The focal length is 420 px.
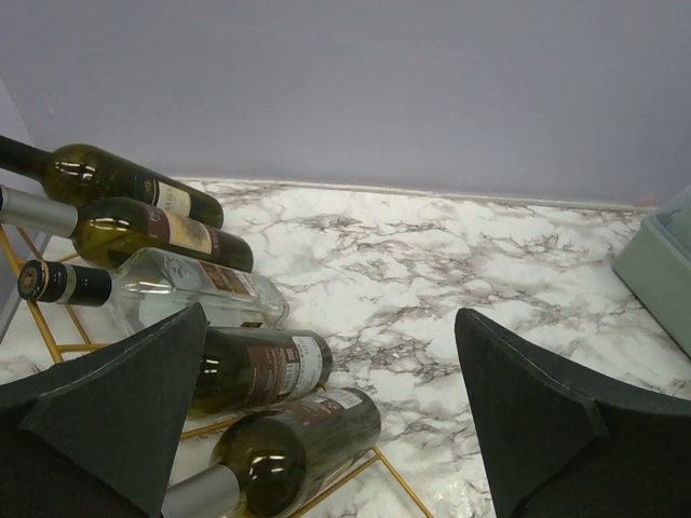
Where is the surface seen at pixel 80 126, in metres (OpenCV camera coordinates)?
(-0.387, -0.198, 0.603)

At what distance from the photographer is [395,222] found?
0.694 m

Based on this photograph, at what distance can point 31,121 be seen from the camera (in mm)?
588

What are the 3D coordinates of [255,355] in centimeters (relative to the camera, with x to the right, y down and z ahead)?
(-7.7, 7.5, 34.9)

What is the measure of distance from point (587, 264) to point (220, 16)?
666mm

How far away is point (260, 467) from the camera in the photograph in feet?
0.892

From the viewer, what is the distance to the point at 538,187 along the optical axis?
2.586 feet

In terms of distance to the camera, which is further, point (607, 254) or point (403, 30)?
point (607, 254)

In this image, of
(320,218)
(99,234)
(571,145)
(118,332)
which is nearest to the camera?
(99,234)

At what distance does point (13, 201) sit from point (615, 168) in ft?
2.890

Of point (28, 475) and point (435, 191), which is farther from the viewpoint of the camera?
point (435, 191)

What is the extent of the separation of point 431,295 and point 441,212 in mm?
181

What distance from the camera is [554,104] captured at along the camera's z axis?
0.650 metres

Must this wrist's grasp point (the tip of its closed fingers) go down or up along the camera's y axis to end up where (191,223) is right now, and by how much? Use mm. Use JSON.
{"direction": "up", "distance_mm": 63}

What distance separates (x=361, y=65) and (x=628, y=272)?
0.530m

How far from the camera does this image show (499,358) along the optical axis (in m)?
0.108

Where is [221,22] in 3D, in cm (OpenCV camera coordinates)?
(-15.6, -29.8, 51.5)

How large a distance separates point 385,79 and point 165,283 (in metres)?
0.420

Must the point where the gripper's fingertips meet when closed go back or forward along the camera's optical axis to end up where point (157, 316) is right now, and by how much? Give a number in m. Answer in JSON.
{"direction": "forward", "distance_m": 0.208}

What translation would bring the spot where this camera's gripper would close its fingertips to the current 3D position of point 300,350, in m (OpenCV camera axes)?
(-0.041, 0.065, 0.267)

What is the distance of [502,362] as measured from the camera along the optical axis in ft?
0.345

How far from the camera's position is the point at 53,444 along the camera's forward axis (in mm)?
72

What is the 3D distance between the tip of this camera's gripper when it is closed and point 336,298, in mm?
436

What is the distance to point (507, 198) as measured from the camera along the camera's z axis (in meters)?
0.783

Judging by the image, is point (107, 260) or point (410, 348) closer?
point (107, 260)

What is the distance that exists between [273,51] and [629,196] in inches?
28.69

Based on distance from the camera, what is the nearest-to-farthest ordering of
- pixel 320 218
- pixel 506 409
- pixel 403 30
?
pixel 506 409 < pixel 403 30 < pixel 320 218
